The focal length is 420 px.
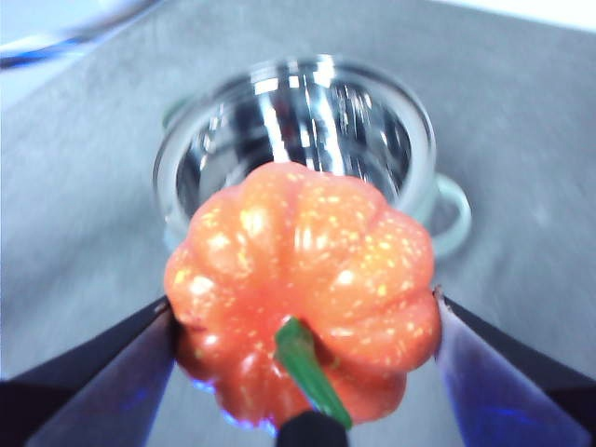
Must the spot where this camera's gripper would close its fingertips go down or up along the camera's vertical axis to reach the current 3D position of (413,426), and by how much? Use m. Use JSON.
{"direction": "down", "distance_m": 0.139}

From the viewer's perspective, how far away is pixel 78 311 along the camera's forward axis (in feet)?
1.470

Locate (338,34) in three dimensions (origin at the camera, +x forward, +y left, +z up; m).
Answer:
(0.684, -0.054, 0.304)

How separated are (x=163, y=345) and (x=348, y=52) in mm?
618

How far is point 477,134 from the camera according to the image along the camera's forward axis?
0.514m

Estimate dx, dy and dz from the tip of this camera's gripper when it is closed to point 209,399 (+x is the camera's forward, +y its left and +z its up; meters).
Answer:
(0.242, 0.086, -0.133)

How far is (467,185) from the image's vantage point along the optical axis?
1.548ft

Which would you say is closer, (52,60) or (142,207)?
(142,207)

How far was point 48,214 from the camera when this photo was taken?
53.8cm

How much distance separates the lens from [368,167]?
44.9cm

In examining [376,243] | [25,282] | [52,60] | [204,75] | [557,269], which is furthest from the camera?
[52,60]

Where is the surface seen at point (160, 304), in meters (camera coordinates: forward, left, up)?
(0.118, 0.041, -0.023)

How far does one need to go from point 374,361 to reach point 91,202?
52.3 cm

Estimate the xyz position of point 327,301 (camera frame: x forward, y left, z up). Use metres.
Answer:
(0.108, -0.006, -0.020)

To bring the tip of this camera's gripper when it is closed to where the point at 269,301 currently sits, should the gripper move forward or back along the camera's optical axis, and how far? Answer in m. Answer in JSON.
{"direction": "back", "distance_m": 0.023}

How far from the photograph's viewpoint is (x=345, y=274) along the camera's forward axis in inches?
4.22

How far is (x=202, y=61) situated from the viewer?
0.695 m

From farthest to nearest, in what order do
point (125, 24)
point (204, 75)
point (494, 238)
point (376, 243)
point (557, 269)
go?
point (125, 24)
point (204, 75)
point (494, 238)
point (557, 269)
point (376, 243)

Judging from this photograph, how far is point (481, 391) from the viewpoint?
10.6 centimetres

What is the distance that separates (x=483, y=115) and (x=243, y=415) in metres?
0.515

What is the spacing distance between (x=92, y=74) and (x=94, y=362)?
0.756 metres

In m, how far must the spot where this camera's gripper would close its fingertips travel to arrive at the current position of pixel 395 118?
0.290

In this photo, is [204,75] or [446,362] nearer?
[446,362]

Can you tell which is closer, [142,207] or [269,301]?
[269,301]

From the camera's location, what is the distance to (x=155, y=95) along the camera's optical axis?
0.658 m

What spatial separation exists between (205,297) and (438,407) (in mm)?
302

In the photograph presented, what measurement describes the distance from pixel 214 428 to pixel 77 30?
0.734 m
